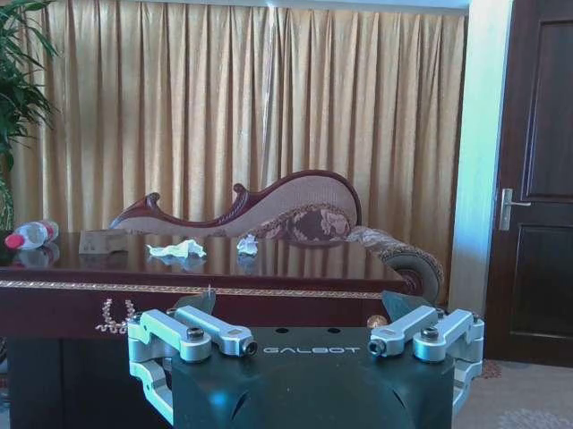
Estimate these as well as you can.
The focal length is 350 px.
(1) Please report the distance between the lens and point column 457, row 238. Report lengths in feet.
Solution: Approximately 8.0 ft.
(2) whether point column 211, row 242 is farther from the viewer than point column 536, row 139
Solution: no
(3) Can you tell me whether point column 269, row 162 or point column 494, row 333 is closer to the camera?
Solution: Point column 494, row 333 is closer to the camera.
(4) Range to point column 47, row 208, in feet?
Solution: Maybe 9.1 ft.
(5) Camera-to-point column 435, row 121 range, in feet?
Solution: It's roughly 9.2 ft from the lens.
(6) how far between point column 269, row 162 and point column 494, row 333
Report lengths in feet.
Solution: Just about 6.3 ft.
